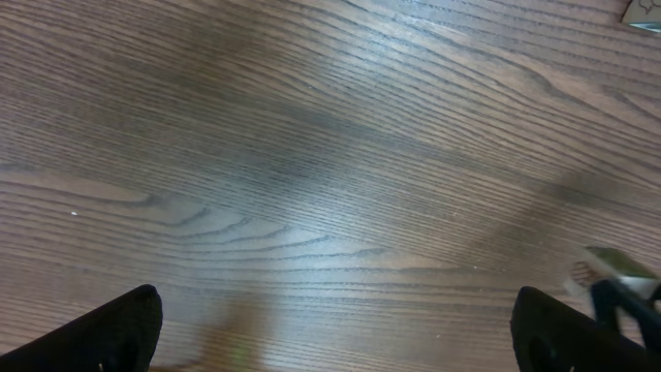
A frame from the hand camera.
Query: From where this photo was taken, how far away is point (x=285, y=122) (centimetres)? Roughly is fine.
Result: The camera is 23 centimetres from point (x=285, y=122).
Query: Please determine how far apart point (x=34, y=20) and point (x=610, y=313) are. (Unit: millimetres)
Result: 370 millimetres
